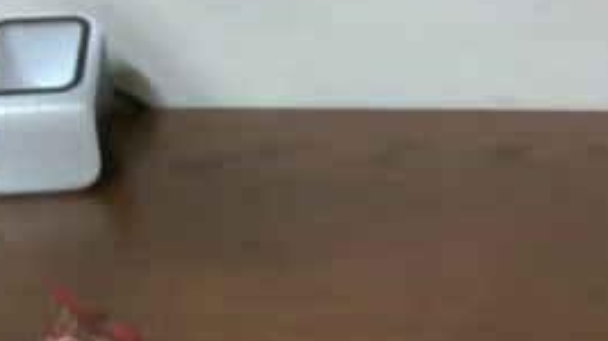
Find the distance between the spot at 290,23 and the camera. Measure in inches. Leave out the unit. 22.8
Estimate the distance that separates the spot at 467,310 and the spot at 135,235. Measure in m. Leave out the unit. 0.206
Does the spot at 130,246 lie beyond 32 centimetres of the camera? yes
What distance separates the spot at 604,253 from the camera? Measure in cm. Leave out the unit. 40.9
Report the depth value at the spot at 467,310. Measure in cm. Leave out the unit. 37.3
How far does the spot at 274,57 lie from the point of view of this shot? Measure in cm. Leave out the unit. 59.4
